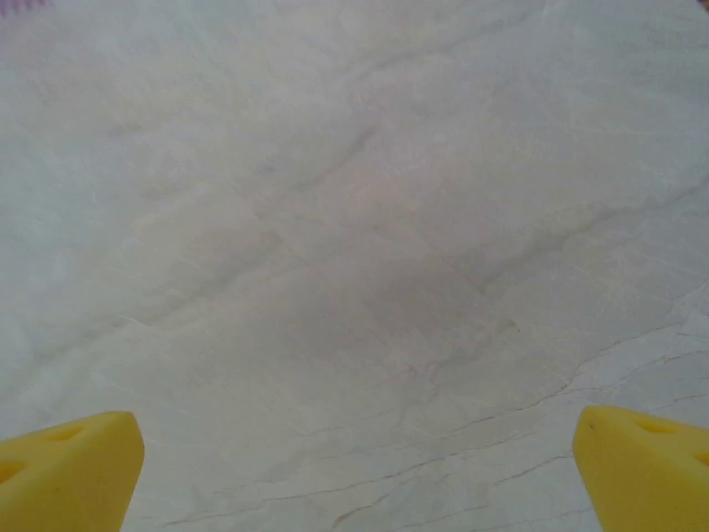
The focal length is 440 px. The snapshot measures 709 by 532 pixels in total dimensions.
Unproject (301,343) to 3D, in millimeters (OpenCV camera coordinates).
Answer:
(-25, 40, 231)

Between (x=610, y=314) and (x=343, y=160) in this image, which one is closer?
(x=610, y=314)

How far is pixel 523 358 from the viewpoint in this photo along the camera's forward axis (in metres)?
0.213

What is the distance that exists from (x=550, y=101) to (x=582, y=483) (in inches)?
8.70

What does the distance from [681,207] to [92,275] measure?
343 mm

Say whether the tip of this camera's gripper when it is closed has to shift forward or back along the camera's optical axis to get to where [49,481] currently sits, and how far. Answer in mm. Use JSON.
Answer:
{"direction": "back", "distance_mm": 26}

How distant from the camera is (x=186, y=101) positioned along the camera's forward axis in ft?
1.047

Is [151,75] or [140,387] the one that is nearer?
[140,387]

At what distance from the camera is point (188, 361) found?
0.770ft

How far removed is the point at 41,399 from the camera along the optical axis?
9.32 inches

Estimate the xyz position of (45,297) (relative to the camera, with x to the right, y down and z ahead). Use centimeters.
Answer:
(-18.6, 1.8, 26.4)

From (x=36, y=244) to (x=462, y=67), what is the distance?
0.309 m

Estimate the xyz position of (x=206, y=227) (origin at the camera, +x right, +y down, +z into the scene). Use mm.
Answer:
(-89, -25, 270)

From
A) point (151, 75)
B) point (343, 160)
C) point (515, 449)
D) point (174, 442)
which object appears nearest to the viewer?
point (515, 449)

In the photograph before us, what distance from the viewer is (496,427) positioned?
0.202m

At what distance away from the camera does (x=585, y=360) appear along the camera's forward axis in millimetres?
209

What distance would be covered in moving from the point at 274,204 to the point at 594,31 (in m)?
0.249

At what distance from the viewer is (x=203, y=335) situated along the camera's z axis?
0.788ft

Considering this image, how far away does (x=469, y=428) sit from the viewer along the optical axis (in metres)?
0.203

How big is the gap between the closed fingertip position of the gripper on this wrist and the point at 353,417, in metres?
0.125

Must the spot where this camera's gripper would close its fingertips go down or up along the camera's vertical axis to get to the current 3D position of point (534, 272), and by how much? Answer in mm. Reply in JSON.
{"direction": "up", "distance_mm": 33}

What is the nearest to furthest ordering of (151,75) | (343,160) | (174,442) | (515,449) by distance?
(515,449) → (174,442) → (343,160) → (151,75)

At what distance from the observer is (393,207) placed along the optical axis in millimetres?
259

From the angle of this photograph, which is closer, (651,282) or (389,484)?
(389,484)

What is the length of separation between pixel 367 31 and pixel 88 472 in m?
0.334

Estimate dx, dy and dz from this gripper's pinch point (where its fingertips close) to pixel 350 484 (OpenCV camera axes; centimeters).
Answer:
(-0.1, 6.5, 10.7)

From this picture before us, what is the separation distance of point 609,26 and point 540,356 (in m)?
0.242
